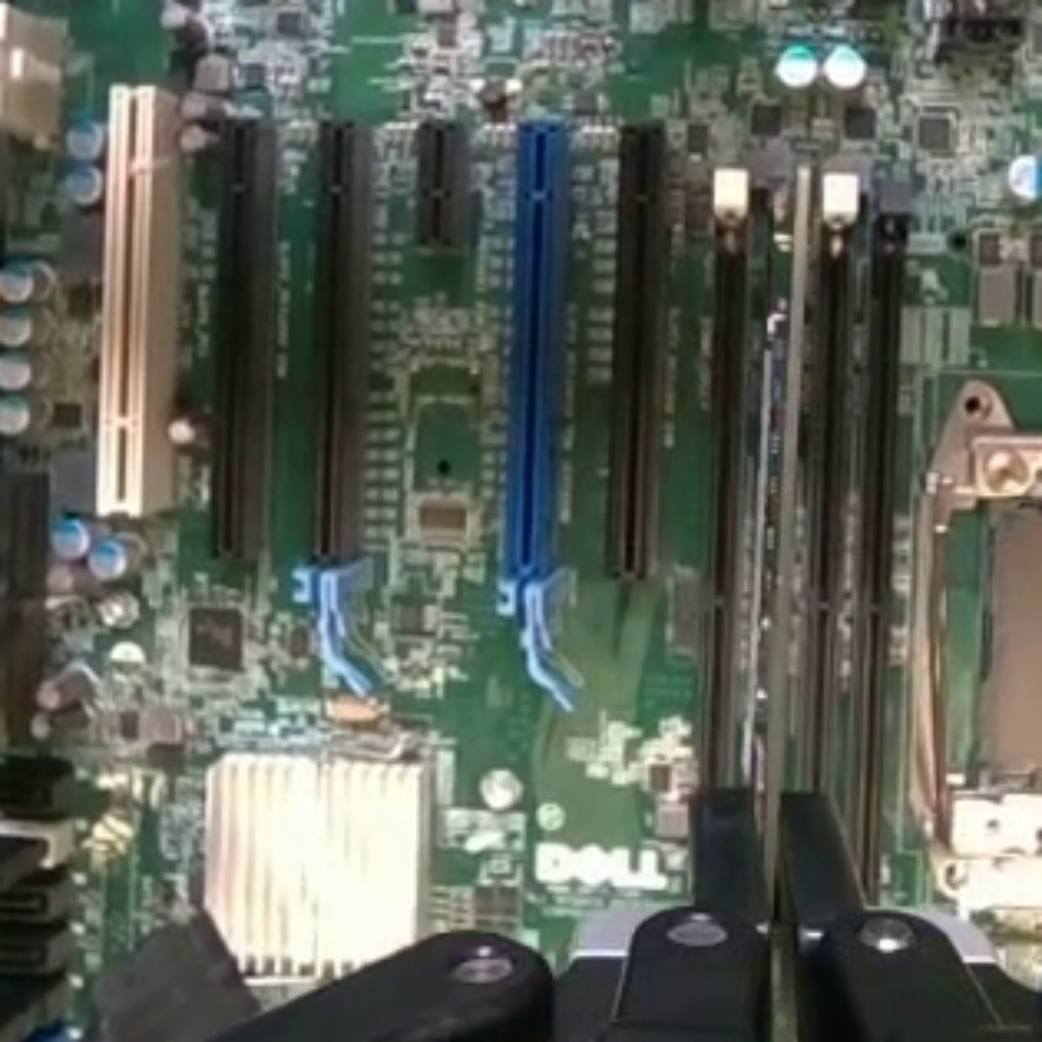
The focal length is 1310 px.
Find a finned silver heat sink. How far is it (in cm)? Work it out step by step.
Pixel: (315, 851)
Edges: (206, 865), (428, 865)
Size in pixels = 428 - 206 = 222 px
Actual size ≈ 4.5 cm
Depth = focal length * actual size / size in pixels = 1310 * 4.5 / 222 = 26.6 cm
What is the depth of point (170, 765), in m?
0.273
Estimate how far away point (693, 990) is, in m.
0.092
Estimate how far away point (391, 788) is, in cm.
26.0
